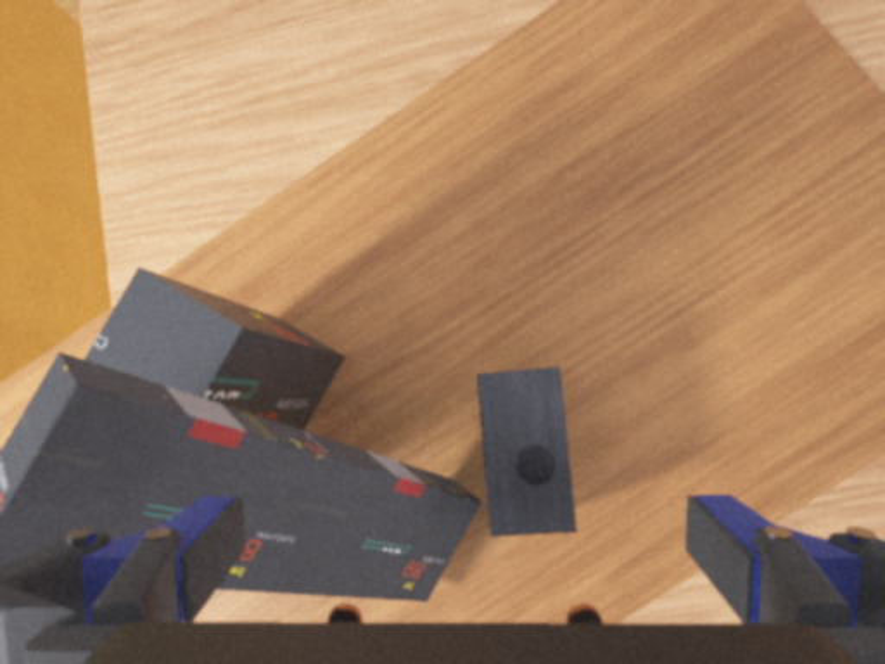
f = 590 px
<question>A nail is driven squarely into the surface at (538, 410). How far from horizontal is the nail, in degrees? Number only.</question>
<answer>90</answer>
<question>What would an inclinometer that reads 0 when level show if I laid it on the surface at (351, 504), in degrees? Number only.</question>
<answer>56</answer>
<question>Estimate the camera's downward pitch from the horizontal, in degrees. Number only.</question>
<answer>80</answer>
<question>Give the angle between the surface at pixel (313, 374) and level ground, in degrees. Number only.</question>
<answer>90</answer>
